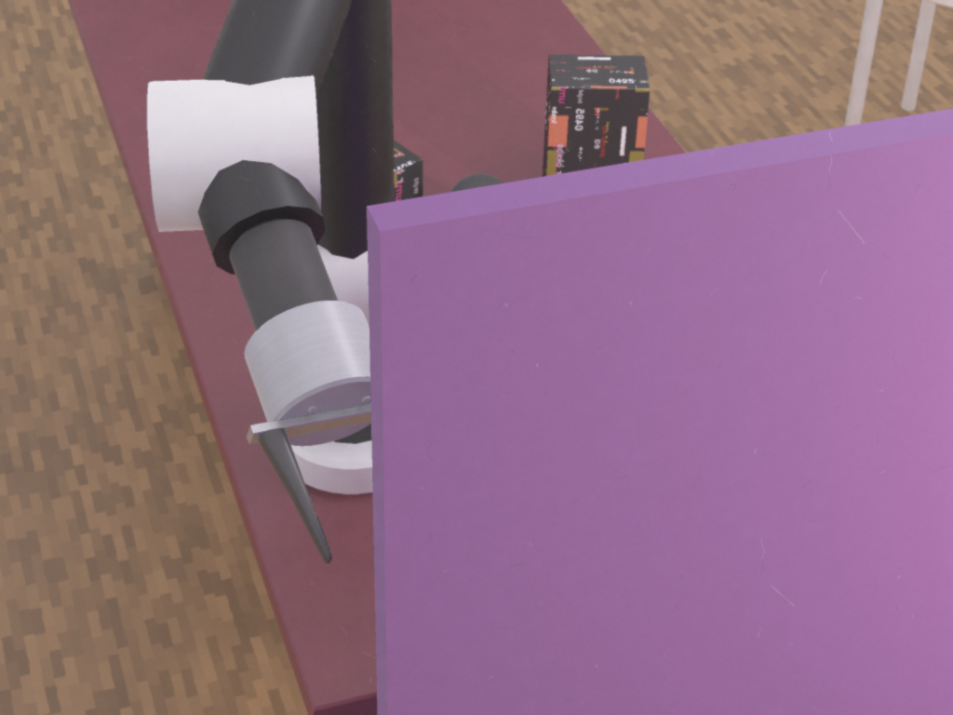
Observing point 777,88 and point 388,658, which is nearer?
point 388,658

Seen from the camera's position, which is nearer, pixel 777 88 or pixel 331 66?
pixel 331 66

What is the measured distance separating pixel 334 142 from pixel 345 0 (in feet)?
0.44

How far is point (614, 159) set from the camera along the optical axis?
1.69m

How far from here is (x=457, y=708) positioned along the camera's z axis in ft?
3.02

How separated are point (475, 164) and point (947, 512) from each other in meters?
0.94

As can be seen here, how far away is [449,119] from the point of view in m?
1.88

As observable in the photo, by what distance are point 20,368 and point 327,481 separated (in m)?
1.57

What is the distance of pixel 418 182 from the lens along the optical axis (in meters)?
1.70

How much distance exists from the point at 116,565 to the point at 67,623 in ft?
0.41

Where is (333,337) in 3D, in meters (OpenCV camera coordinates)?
(-0.083, -0.012, 1.007)

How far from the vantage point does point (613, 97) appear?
1.65m

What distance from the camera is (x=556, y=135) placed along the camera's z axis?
167.1 centimetres

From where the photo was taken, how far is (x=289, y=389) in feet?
3.27

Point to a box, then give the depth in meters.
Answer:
(595, 112), 1.655 meters

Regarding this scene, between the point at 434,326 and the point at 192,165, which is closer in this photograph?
the point at 434,326

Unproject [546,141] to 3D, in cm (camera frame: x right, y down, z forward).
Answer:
(6.9, -21.3, 170.4)

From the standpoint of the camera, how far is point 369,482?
1.40 meters
